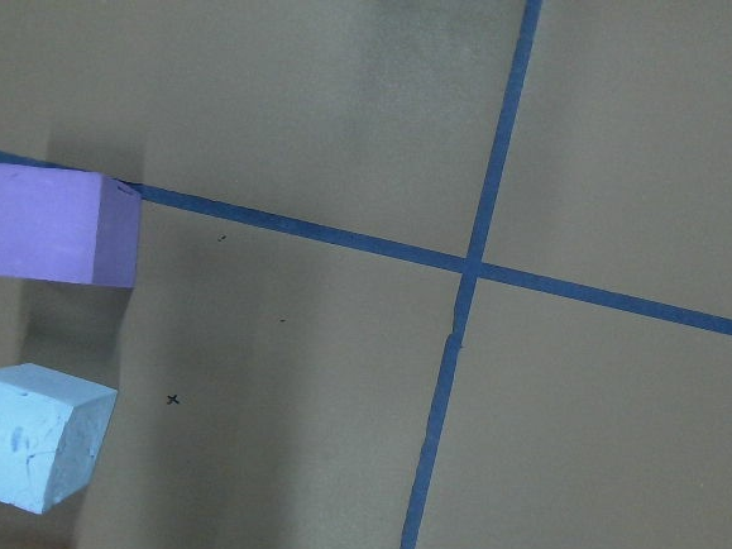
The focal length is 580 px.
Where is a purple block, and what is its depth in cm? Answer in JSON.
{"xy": [60, 224], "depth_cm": 30.9}
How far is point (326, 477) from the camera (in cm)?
37.0
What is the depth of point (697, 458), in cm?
37.5
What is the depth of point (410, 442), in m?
0.371
